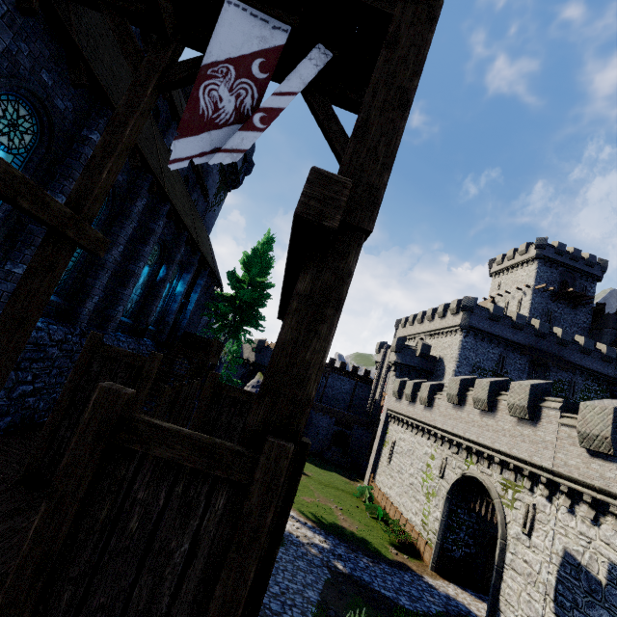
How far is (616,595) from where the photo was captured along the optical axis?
1077 centimetres

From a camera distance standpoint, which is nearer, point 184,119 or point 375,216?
point 375,216

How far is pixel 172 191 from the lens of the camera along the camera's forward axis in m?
13.8

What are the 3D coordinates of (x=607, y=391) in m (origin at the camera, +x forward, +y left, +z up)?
(37.12, -36.02, -10.04)

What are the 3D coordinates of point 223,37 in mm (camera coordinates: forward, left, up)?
(4895, 1354, 4306)

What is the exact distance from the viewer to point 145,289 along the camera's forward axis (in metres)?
14.7

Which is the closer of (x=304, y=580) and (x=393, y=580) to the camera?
(x=304, y=580)

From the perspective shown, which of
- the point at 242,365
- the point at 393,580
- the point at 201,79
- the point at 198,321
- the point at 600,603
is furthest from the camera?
the point at 242,365

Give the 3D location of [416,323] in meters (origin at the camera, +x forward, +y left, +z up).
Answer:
(48.75, -17.14, -2.36)

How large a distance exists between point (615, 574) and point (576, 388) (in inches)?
1297

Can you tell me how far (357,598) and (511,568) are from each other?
750 centimetres

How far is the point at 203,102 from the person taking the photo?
5.00 m

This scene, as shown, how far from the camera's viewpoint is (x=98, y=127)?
8.15m

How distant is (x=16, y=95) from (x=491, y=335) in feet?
135

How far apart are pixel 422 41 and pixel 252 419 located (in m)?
3.06

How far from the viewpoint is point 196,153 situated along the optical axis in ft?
16.7

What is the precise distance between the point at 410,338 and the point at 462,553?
1268 inches

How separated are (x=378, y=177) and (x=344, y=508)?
1117 inches

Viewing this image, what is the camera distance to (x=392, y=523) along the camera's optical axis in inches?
865

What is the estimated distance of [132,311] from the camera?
14.4 m

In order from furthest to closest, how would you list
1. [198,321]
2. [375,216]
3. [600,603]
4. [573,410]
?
[198,321] > [573,410] > [600,603] > [375,216]

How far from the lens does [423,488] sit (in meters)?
23.3

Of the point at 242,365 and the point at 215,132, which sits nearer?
the point at 215,132
